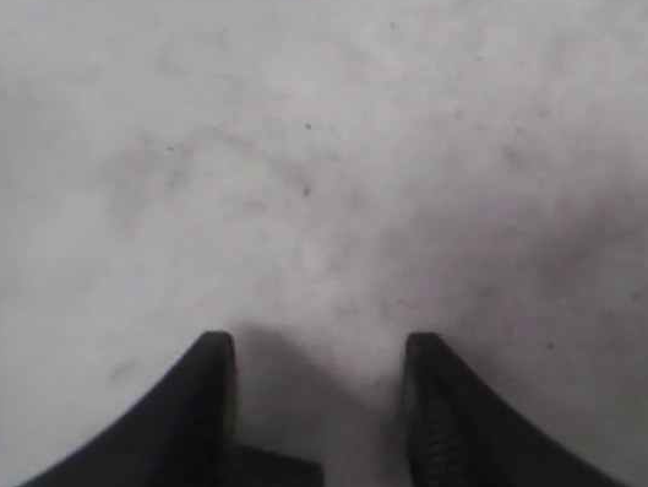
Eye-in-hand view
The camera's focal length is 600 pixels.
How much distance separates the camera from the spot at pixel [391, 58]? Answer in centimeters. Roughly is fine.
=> Close to 12 centimeters.
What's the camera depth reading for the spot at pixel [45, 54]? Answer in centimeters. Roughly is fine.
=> 14 centimeters or so.
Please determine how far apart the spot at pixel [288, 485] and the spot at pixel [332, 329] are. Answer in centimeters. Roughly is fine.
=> About 3 centimeters, straight-line.
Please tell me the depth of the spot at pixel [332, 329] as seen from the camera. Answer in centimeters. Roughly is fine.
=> The depth is 13 centimeters.
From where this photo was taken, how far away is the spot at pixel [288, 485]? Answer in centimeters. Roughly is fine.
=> 12 centimeters, roughly.
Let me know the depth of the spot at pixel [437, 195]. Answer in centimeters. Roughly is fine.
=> Its depth is about 12 centimeters.
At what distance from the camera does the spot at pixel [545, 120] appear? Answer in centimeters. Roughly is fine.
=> Somewhere near 12 centimeters.
